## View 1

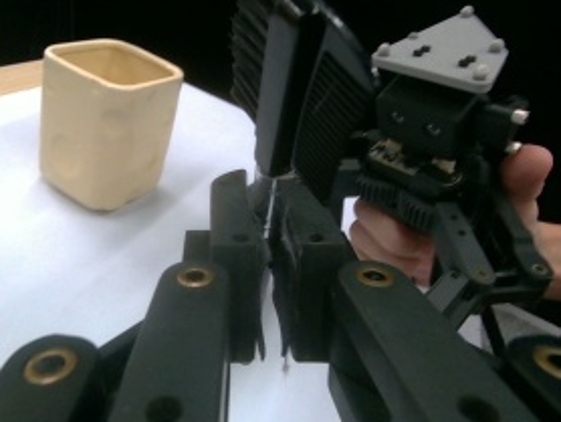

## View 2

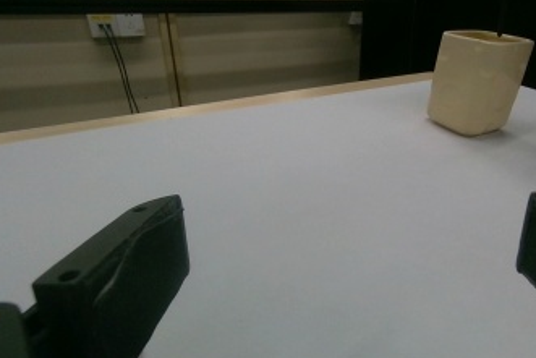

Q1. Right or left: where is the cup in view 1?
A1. left

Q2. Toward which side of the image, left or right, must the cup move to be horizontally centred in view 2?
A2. left

